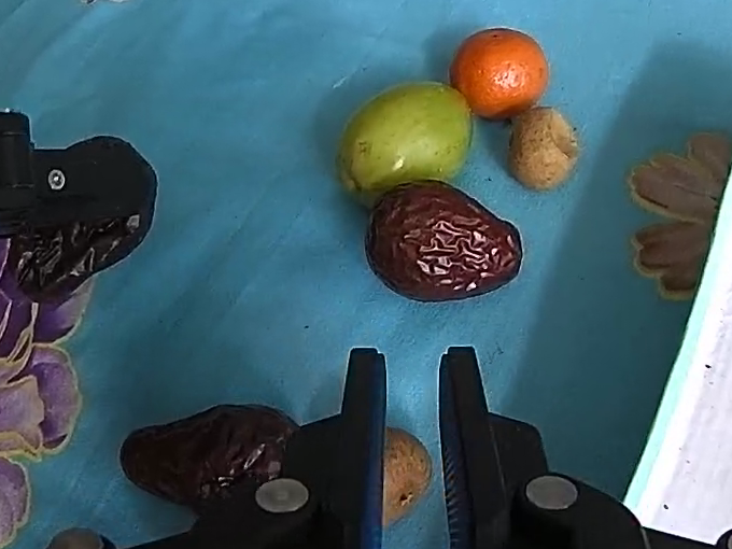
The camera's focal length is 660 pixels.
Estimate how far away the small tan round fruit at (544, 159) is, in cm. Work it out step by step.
True size ≈ 2.7 cm
Opposite edges: (544, 107), (544, 189)
Apparent size = 189 - 107 = 82 px
Distance = focal length × true size / apparent size = 660 × 2.7 / 82 = 21.7 cm
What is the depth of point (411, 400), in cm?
17.7
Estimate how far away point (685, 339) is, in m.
0.142
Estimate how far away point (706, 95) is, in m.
0.229
